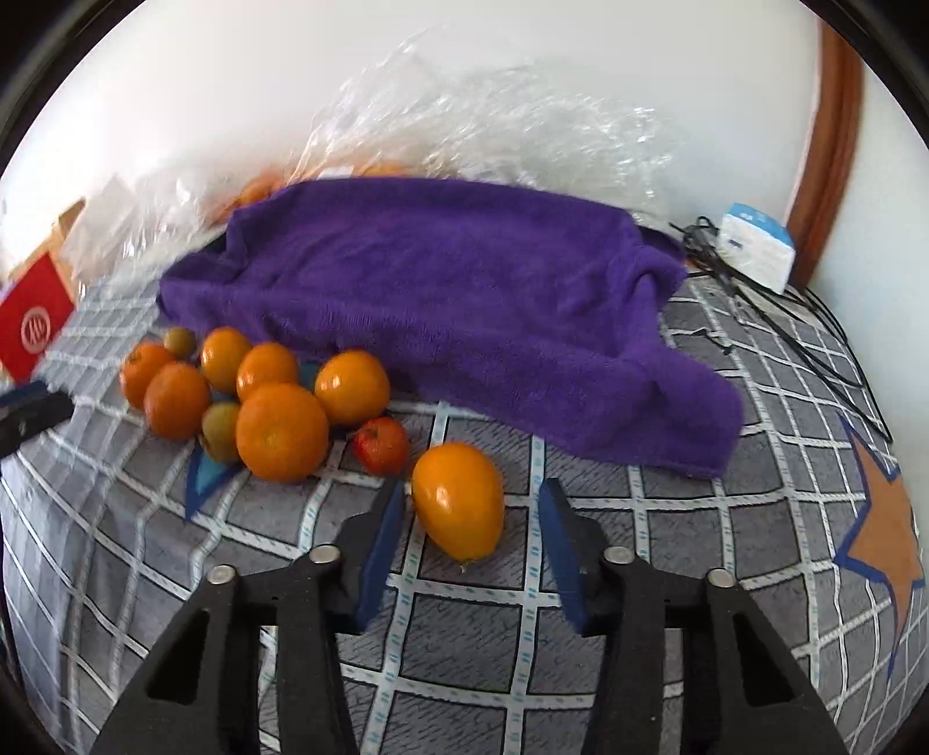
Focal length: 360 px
With the white box at (x=755, y=249) as the reference, the purple towel at (x=453, y=290) lies to the left in the picture.
In this photo, the way the oval orange fruit at (x=458, y=499) must go, left or right, to reach the white box at (x=755, y=249) is right.
Relative to the purple towel at (x=453, y=290), the oval orange fruit at (x=458, y=499) in camera depth is closer.
The vertical direction in the picture that takes the white box at (x=755, y=249) to the oval orange fruit at (x=458, y=499) is down.
Vertical direction of the purple towel at (x=453, y=290) from the oval orange fruit at (x=458, y=499) in the frame: up
the depth move for the white box at (x=755, y=249) to reach the oval orange fruit at (x=458, y=499), relative to the camera, is closer
